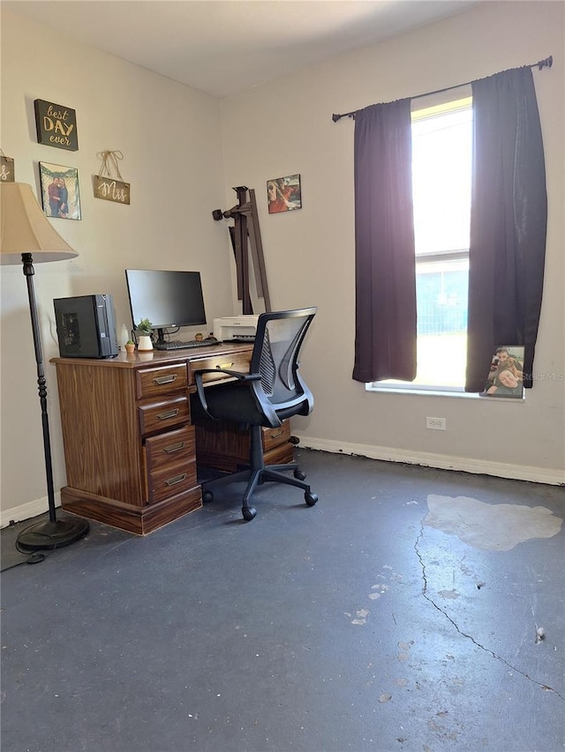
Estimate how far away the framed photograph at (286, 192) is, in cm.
344.7
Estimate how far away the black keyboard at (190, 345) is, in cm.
284.2
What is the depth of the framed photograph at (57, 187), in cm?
262.3
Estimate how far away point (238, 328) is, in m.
3.283
